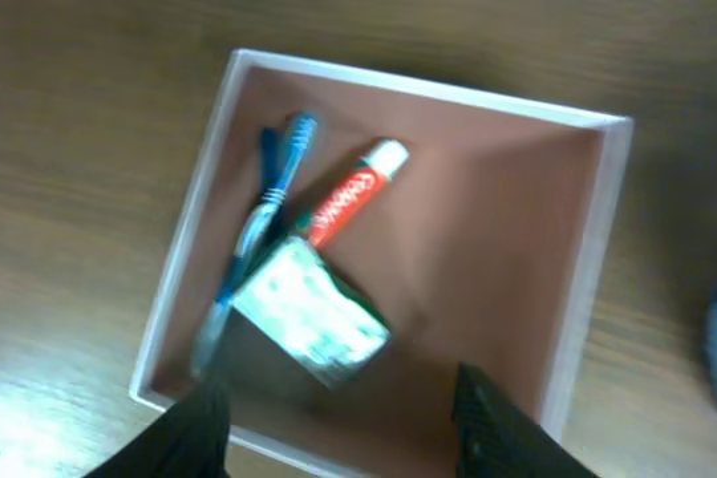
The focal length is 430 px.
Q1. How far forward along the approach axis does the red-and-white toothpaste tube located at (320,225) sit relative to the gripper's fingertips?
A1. 19 centimetres.

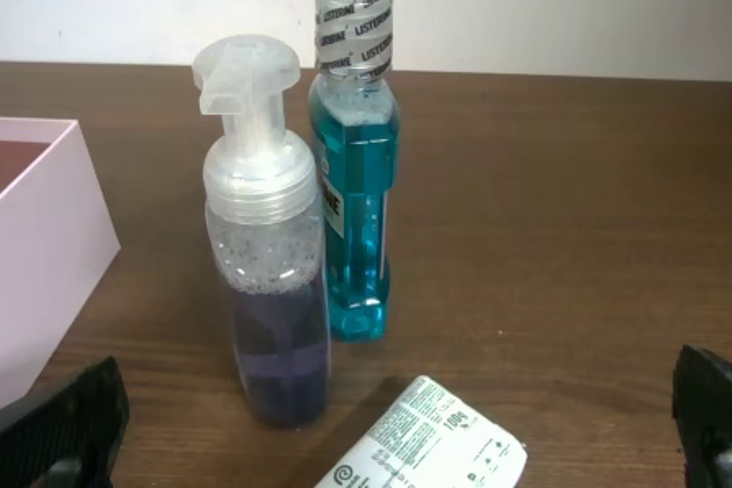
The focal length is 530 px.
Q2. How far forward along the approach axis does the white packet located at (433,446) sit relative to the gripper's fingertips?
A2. 8 centimetres.

